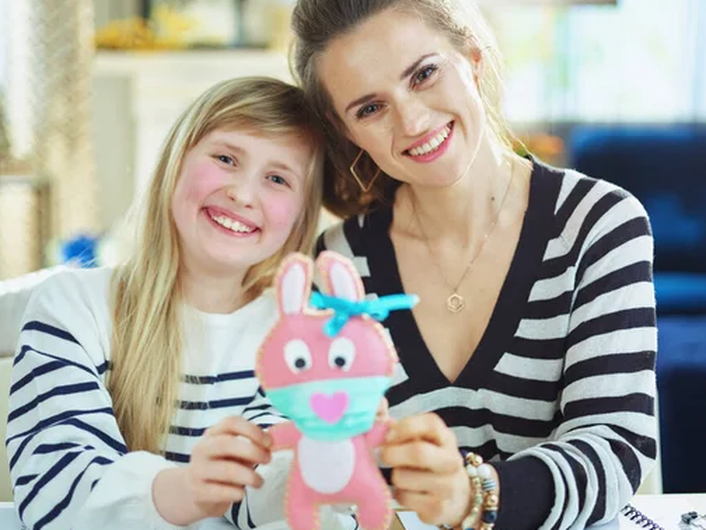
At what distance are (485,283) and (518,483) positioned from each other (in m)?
0.47

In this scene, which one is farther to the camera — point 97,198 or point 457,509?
point 97,198

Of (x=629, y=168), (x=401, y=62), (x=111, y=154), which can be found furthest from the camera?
(x=111, y=154)

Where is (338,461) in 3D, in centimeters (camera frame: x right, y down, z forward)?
(-1, 16, 80)

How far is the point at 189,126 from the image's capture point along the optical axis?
49.2 inches

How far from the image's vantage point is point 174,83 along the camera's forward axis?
4.60 metres

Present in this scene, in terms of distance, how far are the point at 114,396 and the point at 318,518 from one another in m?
0.45

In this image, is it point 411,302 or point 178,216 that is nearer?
point 411,302

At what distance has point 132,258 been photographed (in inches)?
49.8

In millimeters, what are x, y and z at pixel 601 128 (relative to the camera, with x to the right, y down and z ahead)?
(1155, -635, 4545)

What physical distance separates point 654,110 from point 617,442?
13.1 ft

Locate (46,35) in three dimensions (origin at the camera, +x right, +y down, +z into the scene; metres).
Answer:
(-1.45, -1.09, 4.60)

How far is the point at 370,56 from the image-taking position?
1223mm

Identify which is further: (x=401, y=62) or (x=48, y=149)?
(x=48, y=149)

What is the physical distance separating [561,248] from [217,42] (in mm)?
3701

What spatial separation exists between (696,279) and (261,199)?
3.18 m

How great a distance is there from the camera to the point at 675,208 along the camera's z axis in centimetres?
412

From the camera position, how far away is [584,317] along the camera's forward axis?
1.22 metres

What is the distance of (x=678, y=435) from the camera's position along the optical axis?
2768mm

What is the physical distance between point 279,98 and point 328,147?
0.10 meters

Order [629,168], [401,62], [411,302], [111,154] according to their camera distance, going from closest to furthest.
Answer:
[411,302]
[401,62]
[629,168]
[111,154]

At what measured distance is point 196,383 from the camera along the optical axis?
1236mm

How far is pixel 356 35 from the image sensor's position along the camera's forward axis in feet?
4.07
